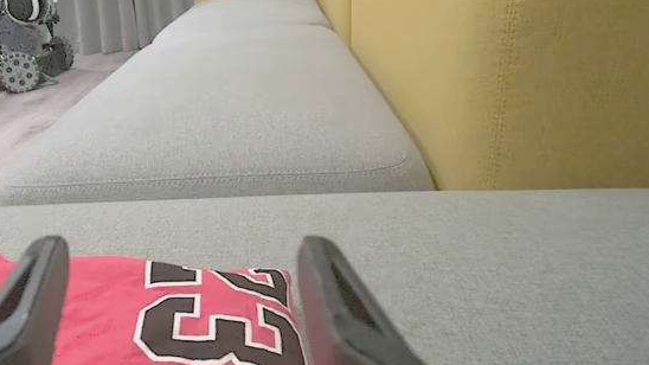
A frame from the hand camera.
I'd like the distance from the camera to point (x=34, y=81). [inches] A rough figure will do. 107
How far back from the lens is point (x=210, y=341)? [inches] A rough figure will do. 10
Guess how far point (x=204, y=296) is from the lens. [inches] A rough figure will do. 11
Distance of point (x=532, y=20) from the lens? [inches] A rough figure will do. 24
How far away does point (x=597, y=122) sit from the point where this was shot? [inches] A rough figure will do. 25
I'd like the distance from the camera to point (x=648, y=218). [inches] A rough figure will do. 19
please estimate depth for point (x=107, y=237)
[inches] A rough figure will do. 17
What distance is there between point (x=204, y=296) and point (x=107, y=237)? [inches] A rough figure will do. 7
